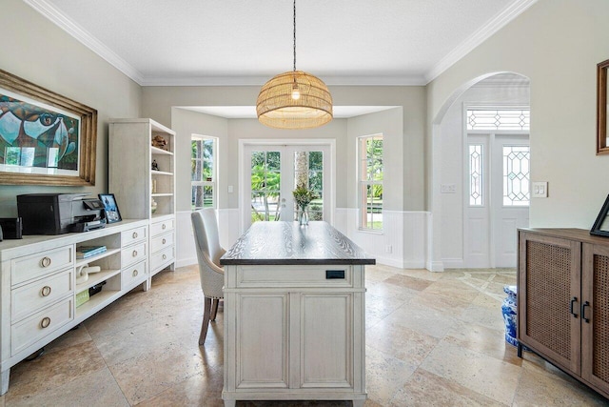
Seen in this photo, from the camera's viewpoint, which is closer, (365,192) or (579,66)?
(579,66)

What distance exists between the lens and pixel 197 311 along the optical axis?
2.62m

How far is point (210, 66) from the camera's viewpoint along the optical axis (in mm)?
3543

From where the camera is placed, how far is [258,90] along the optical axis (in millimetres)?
3959

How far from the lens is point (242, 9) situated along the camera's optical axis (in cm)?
243

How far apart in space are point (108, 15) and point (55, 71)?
0.71 m

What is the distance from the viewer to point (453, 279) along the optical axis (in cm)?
350

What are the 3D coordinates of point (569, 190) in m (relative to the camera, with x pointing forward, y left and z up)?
(1.91, -1.87, 0.09)

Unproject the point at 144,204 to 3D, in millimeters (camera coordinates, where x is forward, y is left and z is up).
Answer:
(3150, 1861, -11)

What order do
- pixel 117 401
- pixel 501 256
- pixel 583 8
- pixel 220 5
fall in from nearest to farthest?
1. pixel 117 401
2. pixel 583 8
3. pixel 220 5
4. pixel 501 256

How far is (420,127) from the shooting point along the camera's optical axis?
13.0 feet

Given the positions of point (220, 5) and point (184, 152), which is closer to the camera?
point (220, 5)

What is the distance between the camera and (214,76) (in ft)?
12.7

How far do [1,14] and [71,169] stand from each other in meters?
1.23

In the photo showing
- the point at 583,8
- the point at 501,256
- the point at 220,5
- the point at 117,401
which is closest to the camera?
the point at 117,401

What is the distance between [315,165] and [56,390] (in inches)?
160

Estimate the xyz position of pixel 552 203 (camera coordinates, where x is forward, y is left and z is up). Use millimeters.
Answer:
(2035, -1859, 0)

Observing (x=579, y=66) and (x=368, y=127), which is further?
(x=368, y=127)

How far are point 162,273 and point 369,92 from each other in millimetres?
3913

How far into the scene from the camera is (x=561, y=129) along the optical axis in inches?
77.4

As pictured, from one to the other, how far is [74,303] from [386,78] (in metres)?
4.28

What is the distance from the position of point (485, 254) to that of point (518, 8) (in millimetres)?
3053

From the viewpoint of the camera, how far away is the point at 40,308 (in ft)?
5.74
